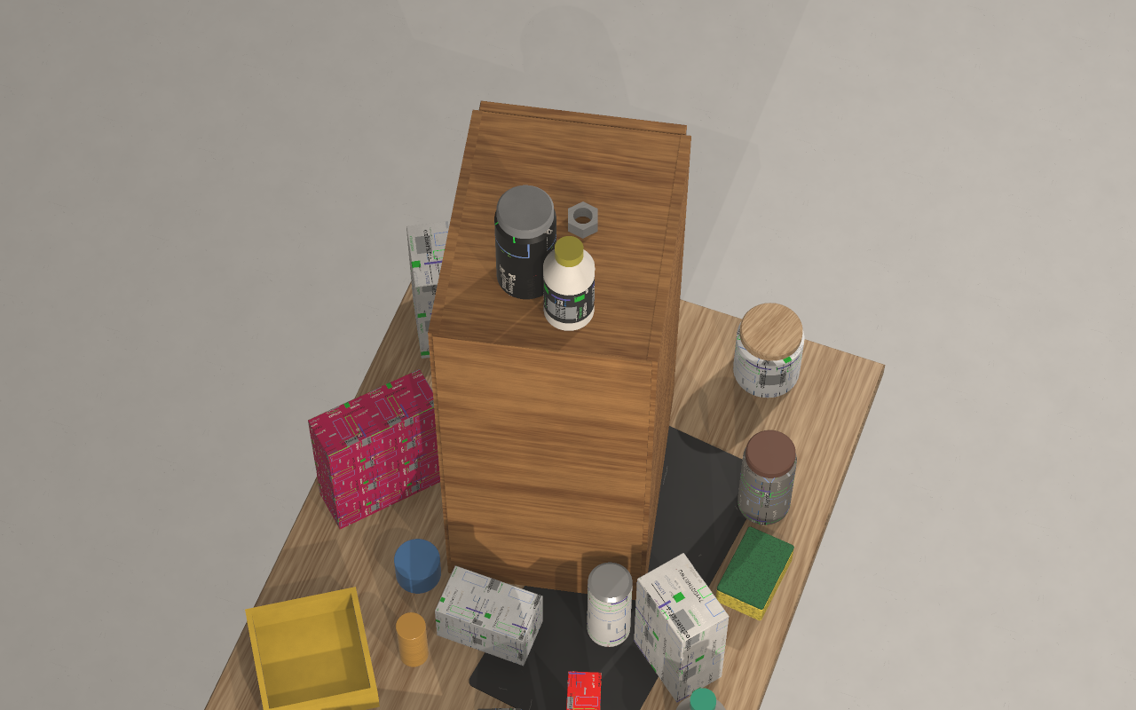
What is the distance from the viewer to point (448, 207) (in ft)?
15.12

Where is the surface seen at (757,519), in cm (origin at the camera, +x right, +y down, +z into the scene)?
(23.7, 20.6, 338.5)

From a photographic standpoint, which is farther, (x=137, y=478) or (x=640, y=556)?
(x=137, y=478)

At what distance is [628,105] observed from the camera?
4718 mm

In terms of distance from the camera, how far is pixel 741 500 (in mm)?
3381

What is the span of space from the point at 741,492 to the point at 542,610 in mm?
290

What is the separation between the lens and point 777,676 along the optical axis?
416.7cm

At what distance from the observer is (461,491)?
3.16 m

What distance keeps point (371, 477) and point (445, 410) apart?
0.35 metres

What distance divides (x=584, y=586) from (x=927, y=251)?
143.7 centimetres

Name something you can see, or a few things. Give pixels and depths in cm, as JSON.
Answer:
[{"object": "cylinder", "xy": [417, 565], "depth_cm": 333.0}, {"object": "nut", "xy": [582, 212], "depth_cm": 293.9}]

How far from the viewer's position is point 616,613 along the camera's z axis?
10.602 ft

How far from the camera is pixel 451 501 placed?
3.19 meters

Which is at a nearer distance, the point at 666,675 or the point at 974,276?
the point at 666,675

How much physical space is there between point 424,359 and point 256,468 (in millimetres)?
901

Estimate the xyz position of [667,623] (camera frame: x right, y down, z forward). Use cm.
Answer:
(11.6, 31.1, 314.3)

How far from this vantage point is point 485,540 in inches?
128.60

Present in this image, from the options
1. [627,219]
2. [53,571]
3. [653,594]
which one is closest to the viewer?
[627,219]
